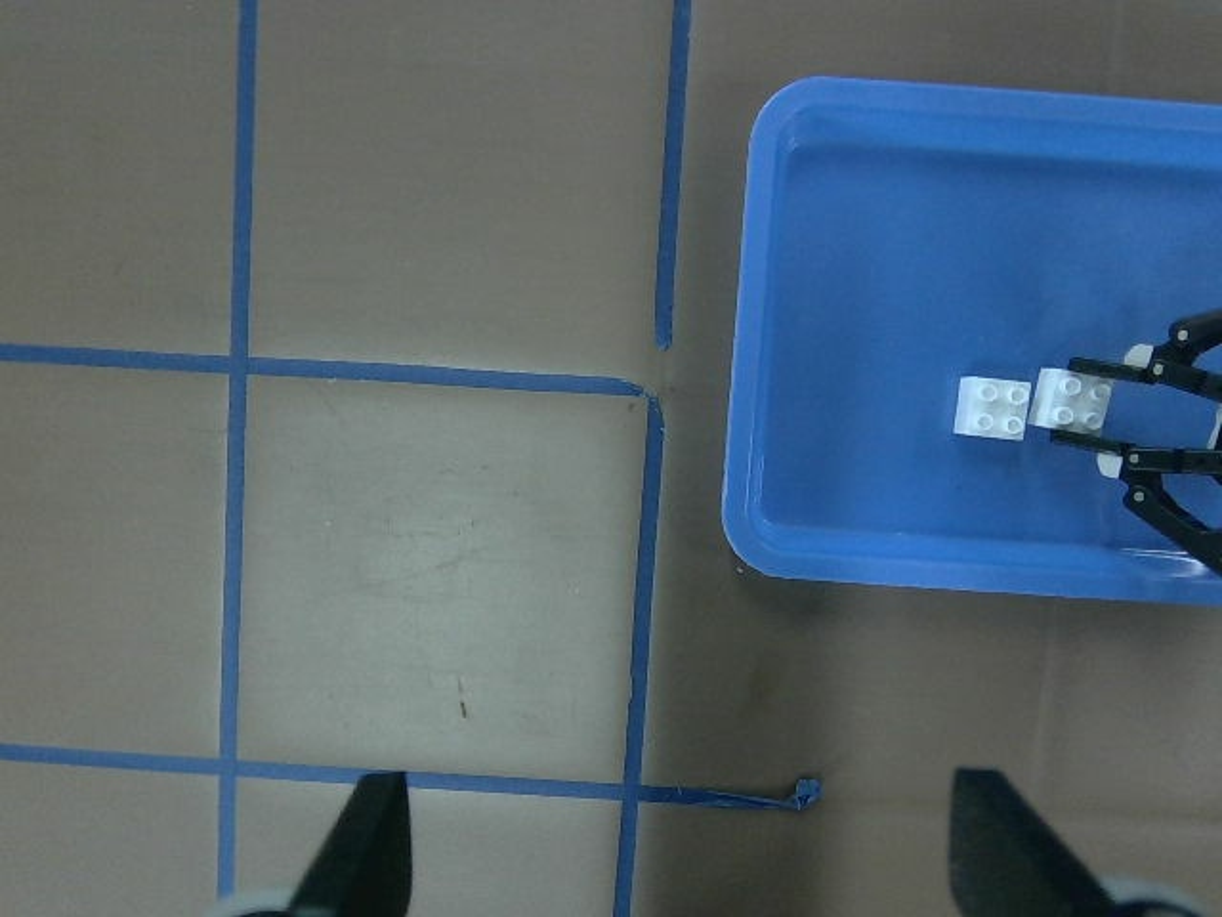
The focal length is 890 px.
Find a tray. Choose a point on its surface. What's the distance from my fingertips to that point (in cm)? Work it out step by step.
Where the fingertips would meet: at (684, 780), depth: about 16.0 cm
Tray: at (940, 234), depth: about 49.7 cm
Forward = object depth - fingertip depth = 49.7 - 16.0 = 33.7 cm
Right of the fingertips: about 17.0 cm
Down from the fingertips: about -18.6 cm
Straight-line distance = sqrt(forward^2 + right^2 + down^2) = sqrt(33.7^2 + 17.0^2 + (-18.6)^2) = 42.1 cm
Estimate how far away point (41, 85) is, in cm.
49.6
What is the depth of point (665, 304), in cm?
50.2
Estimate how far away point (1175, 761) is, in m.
0.52
